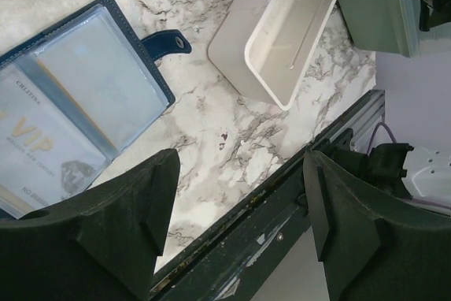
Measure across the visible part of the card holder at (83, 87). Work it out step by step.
Real span ≈ 9.9 cm
Opposite edges: (18, 46), (121, 152)
Apparent span = √((121 − 18)² + (152 − 46)²) = 148 px
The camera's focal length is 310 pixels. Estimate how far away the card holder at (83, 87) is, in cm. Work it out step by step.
Depth = focal length × real span ÷ apparent span = 310 × 9.9 ÷ 148 = 20.7 cm
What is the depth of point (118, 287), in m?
0.084
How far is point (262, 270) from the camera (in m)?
0.446
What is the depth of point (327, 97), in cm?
55.1
